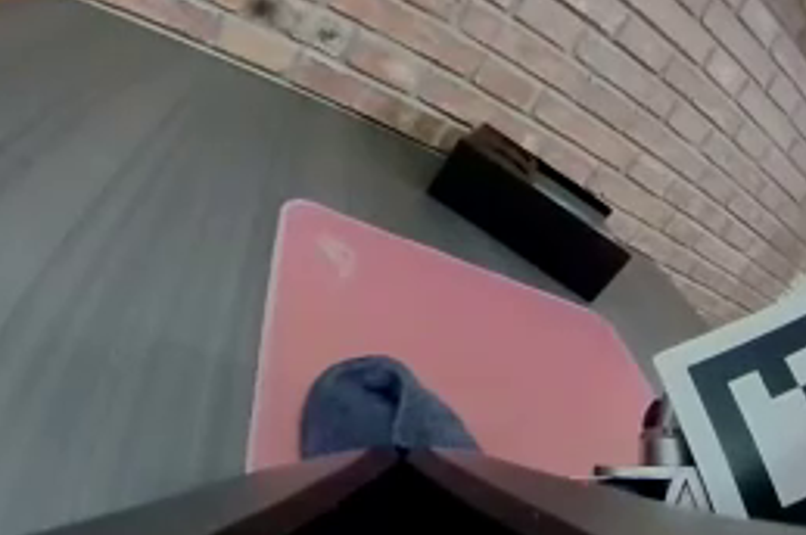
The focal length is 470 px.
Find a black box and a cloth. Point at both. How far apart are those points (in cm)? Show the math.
Black box: at (521, 206), depth ≈ 54.9 cm
Cloth: at (368, 405), depth ≈ 19.7 cm
Difference in the image plane ≈ 19.1 cm
Depth difference = 54.9 - 19.7 = 35.2 cm
Total distance = sqrt(difference in the image plane^2 + depth difference^2) = sqrt(19.1^2 + 35.2^2) = 40.0 cm
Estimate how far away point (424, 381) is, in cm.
29.9
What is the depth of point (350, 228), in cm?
41.1
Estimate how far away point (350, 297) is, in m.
0.333
